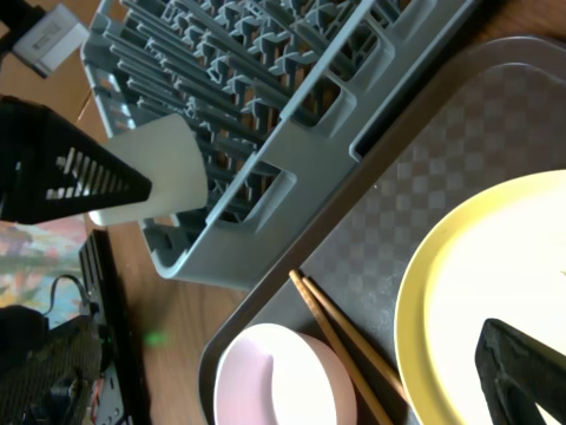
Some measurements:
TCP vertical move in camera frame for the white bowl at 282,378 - Down
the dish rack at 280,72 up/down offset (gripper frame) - Up: 3.8 centimetres
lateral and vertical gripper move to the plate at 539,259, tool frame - Right: 14.8 centimetres / down: 4.6 centimetres
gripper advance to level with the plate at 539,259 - 11.8 centimetres
